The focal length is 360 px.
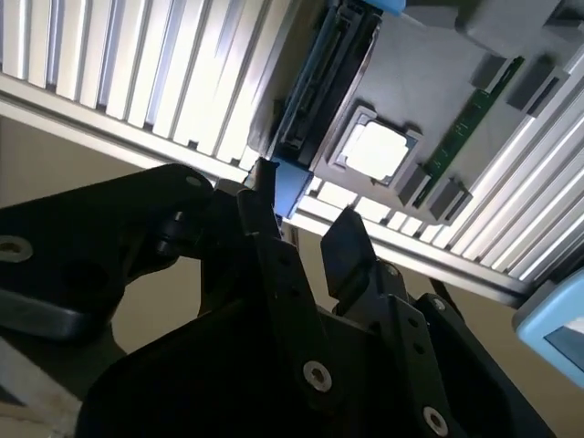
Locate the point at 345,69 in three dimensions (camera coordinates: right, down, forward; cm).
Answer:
(2.1, -5.8, 14.1)

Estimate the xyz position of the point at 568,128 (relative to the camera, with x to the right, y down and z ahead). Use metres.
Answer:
(0.239, -0.077, 0.307)

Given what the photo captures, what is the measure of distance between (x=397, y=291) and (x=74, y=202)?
0.091 m

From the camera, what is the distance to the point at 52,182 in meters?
0.360

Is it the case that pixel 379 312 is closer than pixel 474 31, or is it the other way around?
pixel 379 312

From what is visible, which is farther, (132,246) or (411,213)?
(411,213)

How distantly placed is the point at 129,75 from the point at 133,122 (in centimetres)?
4.2

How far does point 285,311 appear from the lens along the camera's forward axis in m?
0.076

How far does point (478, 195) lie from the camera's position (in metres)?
0.346

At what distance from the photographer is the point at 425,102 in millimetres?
294

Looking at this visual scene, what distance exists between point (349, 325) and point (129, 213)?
2.39 inches

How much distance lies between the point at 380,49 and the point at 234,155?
15.5 cm

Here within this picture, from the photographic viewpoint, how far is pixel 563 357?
40.6cm

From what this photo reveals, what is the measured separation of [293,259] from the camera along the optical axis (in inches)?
3.65

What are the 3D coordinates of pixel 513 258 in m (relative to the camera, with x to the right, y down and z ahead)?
(0.239, 0.044, 0.385)

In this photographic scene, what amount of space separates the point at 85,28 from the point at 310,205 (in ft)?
0.800

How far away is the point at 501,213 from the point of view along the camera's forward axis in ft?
1.168

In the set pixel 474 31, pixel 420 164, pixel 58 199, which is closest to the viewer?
pixel 58 199

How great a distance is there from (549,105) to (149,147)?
0.351 metres

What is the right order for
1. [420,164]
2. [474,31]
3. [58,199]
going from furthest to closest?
[420,164]
[474,31]
[58,199]

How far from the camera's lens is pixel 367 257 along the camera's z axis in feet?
0.406

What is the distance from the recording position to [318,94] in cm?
14.7

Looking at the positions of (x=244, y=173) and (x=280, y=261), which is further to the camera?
(x=244, y=173)
